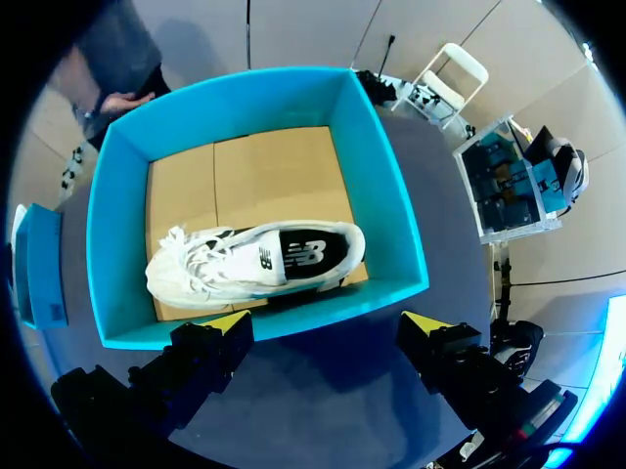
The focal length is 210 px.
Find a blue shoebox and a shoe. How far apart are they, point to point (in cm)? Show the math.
Blue shoebox: pixel (246, 103), depth ≈ 23.4 cm
Shoe: pixel (216, 268), depth ≈ 18.9 cm
Gap across the image ≈ 22.8 cm
Depth gap = 23.4 - 18.9 = 4.5 cm
Straight-line distance = √(gap across the image² + depth gap²) = √(22.8² + 4.5²) = 23.2 cm
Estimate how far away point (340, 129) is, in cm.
29.7
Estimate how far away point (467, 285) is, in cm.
36.4
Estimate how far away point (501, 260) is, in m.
1.413
